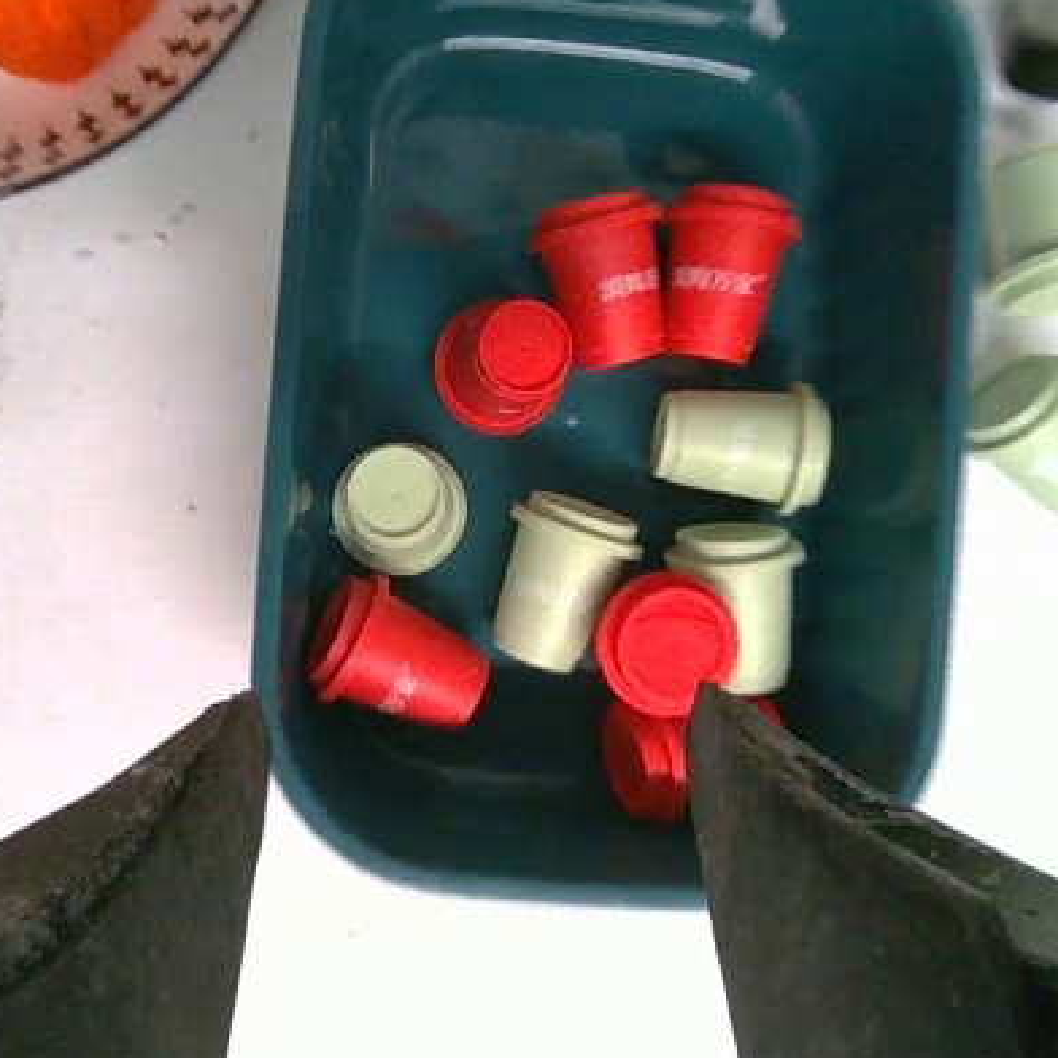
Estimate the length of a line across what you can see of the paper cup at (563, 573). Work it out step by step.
Real size ≈ 4.4 cm
Edges: (533, 664), (587, 503)
Size in pixels = √((587 - 533)² + (664 - 503)²) = 170 px
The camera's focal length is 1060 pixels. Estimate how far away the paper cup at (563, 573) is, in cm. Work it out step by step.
Distance = focal length · real size / size in pixels = 1060 · 4.4 / 170 = 27.4 cm
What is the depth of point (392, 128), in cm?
29.7
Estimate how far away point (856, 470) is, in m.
0.277
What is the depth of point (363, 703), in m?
0.273
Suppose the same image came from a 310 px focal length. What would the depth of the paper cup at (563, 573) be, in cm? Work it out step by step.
Distance = focal length · real size / size in pixels = 310 · 4.4 / 170 = 8.0 cm
